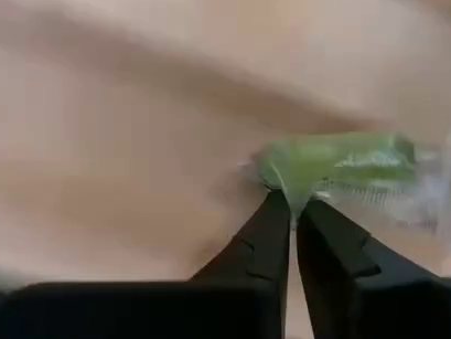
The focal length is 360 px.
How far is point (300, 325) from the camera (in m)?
0.146
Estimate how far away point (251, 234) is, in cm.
7.6
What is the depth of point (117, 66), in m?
0.101
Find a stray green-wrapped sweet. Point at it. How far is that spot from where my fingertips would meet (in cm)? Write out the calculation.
Where the fingertips would meet: pixel (296, 206), depth ≈ 10.9 cm
Stray green-wrapped sweet: pixel (354, 159), depth ≈ 11.6 cm
Forward = object depth − fingertip depth = 11.6 − 10.9 = 0.7 cm
Right of the fingertips ≈ 1.9 cm
Down from the fingertips ≈ -1.4 cm
Distance = √(forward² + right² + down²) = √(0.7² + 1.9² + (-1.4)²) = 2.5 cm
